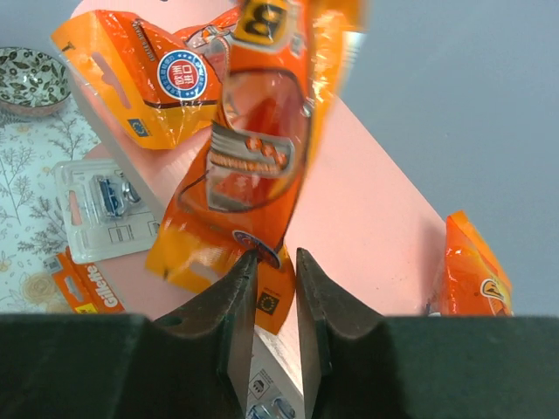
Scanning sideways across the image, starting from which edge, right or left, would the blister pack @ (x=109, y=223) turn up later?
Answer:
Right.
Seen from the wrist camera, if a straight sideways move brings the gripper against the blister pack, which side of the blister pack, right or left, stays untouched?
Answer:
Left.
